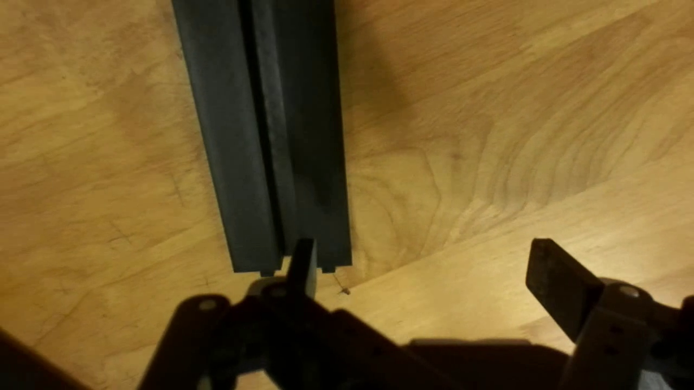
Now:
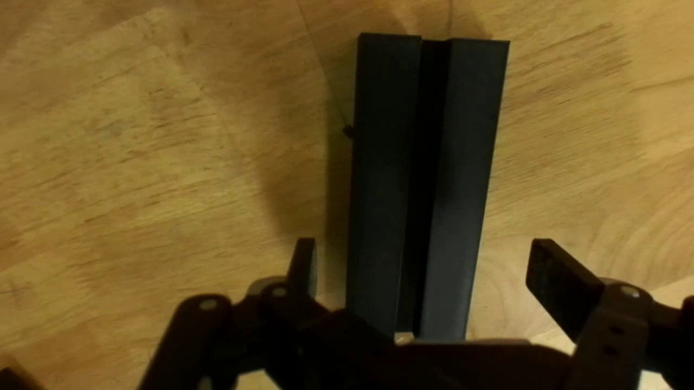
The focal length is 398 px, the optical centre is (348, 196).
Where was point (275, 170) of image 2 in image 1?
[124, 98]
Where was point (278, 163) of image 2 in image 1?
[124, 90]
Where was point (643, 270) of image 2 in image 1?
[545, 180]
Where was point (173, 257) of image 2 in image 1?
[51, 192]
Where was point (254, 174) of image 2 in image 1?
[104, 104]
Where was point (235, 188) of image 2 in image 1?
[89, 120]
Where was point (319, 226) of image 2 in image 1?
[184, 153]
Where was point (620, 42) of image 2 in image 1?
out of view
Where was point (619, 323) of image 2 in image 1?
on the gripper
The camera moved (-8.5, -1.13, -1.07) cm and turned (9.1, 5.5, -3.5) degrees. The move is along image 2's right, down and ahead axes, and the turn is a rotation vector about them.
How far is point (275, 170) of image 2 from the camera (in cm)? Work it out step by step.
Same point in image 1: (124, 98)
Lens distortion: small
Corrected for the turn = (124, 98) rotated by (-9.1, -5.5, 3.5) degrees = (83, 144)
Parallax in x = 83 - 275 = -192 px
Pixels from centre = 83 - 348 = -265 px
Depth = (focal length × move right - pixels from centre × move ahead) / parallax = (398 × (-8.5) - (-265) × (-1.07)) / (-192) = (-3383 - 283.55) / (-192) = -3666.55 / (-192) = 19.1 cm
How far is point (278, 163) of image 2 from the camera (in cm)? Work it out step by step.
Same point in image 1: (124, 90)
Lens distortion: small
Corrected for the turn = (124, 90) rotated by (-9.1, -5.5, 3.5) degrees = (85, 136)
Parallax in x = 85 - 278 = -193 px
Pixels from centre = 85 - 348 = -263 px
Depth = (focal length × move right - pixels from centre × move ahead) / parallax = (398 × (-8.5) - (-263) × (-1.07)) / (-193) = (-3383 - 281.41) / (-193) = -3664.41 / (-193) = 19.0 cm
